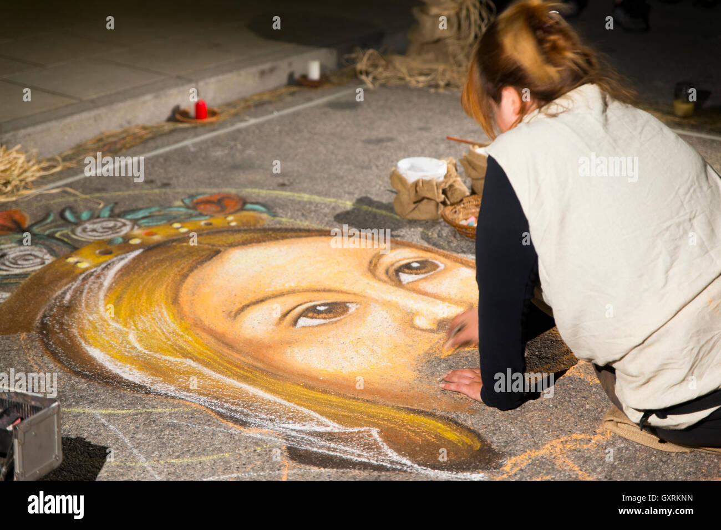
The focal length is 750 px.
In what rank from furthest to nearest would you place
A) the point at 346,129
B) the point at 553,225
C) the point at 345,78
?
the point at 345,78 > the point at 346,129 > the point at 553,225

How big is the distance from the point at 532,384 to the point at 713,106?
3852 mm

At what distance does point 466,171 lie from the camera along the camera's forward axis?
367 centimetres

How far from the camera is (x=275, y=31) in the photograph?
6371 mm

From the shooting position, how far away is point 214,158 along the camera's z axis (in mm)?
4301

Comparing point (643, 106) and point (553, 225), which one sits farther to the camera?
point (643, 106)

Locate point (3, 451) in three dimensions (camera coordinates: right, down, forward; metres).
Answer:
(-0.85, 0.44, 1.78)

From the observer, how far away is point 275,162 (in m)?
4.25

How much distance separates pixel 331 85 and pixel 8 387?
3944 millimetres

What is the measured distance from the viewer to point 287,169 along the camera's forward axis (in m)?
4.19

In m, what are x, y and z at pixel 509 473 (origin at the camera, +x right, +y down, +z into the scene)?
(0.40, 0.56, 2.03)

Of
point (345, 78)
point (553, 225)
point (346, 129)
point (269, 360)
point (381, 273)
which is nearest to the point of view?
point (553, 225)

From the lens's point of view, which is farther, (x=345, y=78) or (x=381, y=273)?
(x=345, y=78)

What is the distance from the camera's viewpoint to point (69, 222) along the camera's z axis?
3.46 metres

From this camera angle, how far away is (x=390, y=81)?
19.3ft

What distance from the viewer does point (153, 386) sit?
2.37 meters

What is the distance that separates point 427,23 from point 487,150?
431 cm

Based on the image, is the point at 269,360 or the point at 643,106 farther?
the point at 643,106

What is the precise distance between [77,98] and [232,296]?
2431mm

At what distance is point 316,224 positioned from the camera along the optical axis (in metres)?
3.52

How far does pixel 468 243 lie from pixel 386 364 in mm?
1002

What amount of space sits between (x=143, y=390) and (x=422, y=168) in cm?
185

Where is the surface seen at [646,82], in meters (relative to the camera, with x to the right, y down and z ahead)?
(2.24, -1.43, 5.89)
